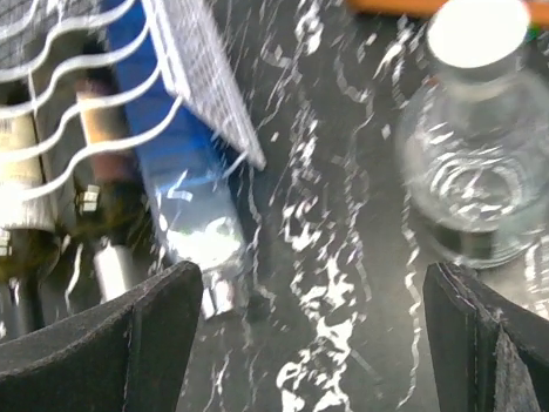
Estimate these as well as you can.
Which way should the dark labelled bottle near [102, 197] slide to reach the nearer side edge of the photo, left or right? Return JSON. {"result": "left"}
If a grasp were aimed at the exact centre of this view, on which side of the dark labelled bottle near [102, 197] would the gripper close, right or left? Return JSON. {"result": "right"}
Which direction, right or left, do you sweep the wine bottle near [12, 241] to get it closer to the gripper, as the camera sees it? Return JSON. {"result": "right"}
